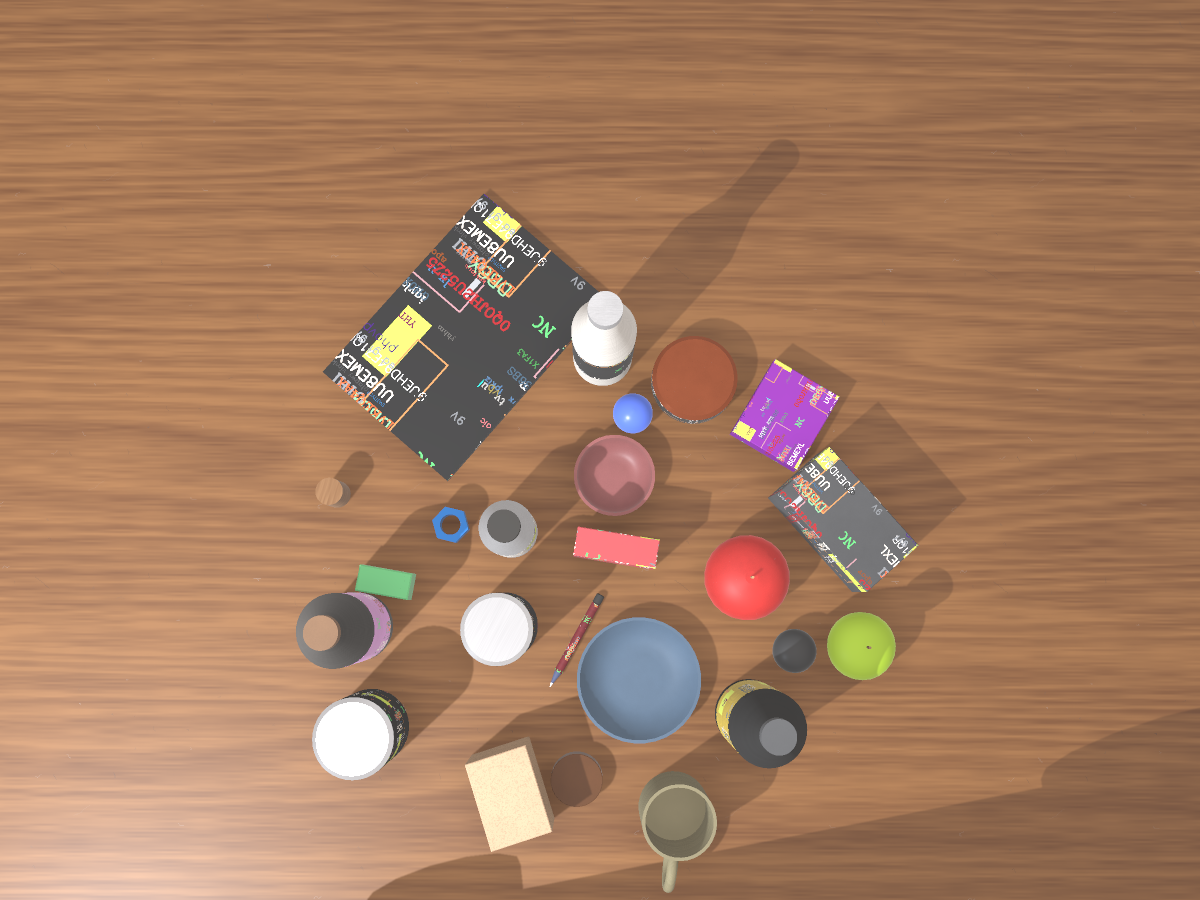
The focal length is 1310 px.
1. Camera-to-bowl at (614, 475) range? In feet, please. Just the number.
4.3
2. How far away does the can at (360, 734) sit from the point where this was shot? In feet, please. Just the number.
3.9
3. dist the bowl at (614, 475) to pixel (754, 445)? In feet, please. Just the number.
0.5
